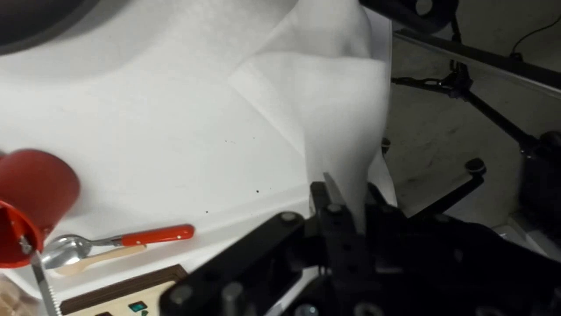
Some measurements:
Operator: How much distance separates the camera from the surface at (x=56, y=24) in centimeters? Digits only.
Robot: 21.5
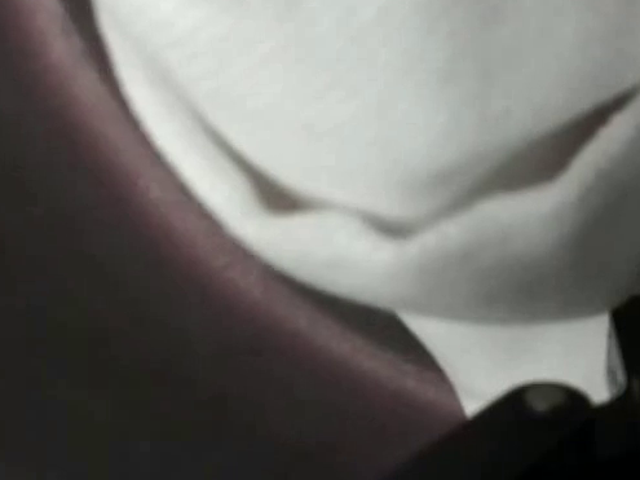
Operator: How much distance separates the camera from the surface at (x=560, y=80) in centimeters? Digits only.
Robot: 13.7
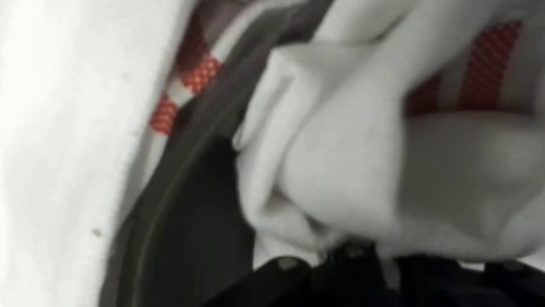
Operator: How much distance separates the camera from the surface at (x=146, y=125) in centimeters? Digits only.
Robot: 13.4
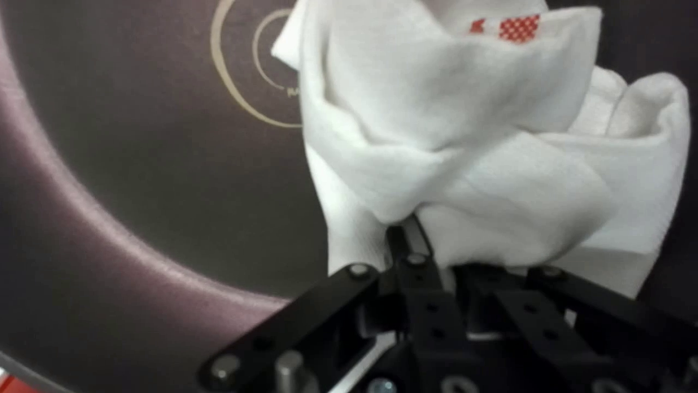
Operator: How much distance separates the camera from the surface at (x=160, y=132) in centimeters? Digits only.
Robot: 16.7
